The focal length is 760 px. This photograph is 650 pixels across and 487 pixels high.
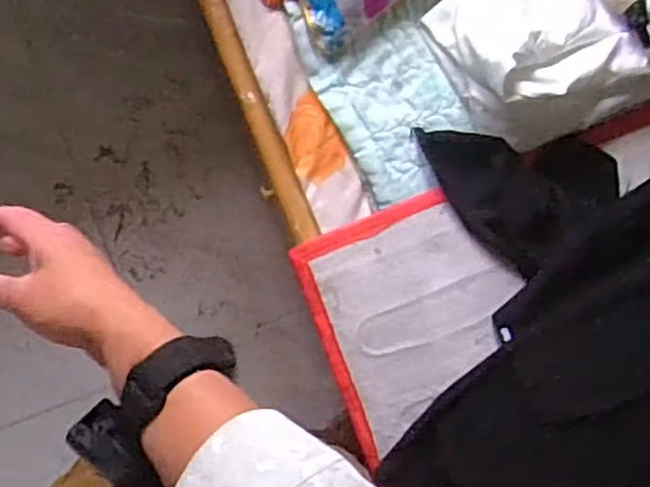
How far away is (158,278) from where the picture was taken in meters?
1.274

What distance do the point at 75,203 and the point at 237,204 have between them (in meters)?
0.270

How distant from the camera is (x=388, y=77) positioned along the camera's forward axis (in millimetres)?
918

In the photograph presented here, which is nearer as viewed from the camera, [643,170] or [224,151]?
[643,170]

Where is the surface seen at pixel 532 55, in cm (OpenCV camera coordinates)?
(23.0, -20.9, 85.7)

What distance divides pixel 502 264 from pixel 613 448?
26.9cm

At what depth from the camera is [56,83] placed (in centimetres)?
123.7

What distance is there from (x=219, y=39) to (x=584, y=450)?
676 mm

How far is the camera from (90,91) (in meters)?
1.244

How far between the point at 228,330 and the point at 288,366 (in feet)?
0.390

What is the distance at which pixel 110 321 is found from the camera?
15.93 inches

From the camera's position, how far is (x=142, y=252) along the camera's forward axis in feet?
4.166

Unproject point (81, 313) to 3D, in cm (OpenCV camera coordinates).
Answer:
(-13.2, 3.8, 40.8)

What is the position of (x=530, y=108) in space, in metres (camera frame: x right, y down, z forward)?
(0.237, -0.157, 0.892)

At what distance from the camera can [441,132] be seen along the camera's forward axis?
92.4 centimetres

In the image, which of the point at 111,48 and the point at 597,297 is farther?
the point at 111,48

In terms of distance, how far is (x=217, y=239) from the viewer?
4.152ft

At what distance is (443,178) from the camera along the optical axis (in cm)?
93.6

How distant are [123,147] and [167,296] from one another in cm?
25.8

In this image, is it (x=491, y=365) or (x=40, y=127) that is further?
(x=40, y=127)

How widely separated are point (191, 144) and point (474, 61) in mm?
552
